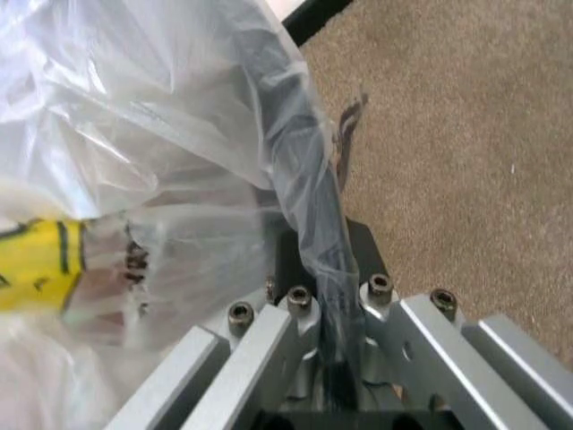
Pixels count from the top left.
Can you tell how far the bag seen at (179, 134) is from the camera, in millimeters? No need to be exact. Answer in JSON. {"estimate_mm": 138}
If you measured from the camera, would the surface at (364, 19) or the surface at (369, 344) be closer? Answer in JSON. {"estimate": "surface at (369, 344)"}
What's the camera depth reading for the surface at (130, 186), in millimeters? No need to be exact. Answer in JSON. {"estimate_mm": 145}
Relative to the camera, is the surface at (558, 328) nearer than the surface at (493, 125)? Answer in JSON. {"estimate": true}
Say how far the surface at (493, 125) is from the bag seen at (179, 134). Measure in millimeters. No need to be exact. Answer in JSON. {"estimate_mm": 378}
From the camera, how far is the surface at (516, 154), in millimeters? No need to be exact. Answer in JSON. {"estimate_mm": 337}
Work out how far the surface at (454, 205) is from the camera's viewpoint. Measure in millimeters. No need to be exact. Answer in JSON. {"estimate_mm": 354}
